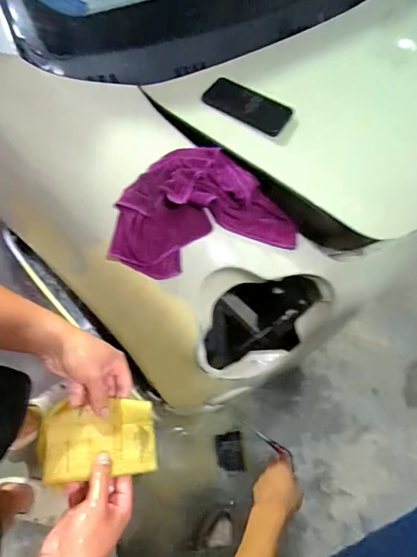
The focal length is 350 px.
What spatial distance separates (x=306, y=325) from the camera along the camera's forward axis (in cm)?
77.5

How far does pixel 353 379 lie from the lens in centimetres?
140.1

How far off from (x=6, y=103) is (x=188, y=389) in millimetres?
630

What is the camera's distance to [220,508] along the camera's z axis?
109.9cm

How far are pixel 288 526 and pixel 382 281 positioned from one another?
826mm

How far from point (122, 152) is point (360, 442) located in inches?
50.41

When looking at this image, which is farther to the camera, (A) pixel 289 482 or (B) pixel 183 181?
(A) pixel 289 482

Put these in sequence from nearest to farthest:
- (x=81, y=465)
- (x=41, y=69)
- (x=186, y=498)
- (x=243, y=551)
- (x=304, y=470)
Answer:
(x=81, y=465), (x=243, y=551), (x=41, y=69), (x=186, y=498), (x=304, y=470)

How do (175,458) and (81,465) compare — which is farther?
(175,458)

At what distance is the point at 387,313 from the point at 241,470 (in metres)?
0.89

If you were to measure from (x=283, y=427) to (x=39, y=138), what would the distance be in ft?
3.90

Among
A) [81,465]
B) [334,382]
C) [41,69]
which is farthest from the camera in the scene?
[334,382]

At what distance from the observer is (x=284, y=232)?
0.60m

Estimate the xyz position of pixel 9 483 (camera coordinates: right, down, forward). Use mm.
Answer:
(-571, 588, 1014)

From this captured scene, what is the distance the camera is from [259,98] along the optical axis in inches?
24.86

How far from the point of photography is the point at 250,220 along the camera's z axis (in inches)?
22.41

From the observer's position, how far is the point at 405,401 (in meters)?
1.38

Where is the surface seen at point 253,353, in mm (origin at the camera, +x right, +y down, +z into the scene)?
(102, 168, 793)

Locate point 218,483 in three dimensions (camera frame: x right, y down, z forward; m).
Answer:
(0.032, 0.672, 1.159)

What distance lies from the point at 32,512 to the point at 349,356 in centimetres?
120.9

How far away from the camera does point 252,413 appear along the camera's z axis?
4.208 feet

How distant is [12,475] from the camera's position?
1068 millimetres

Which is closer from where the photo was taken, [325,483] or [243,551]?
[243,551]
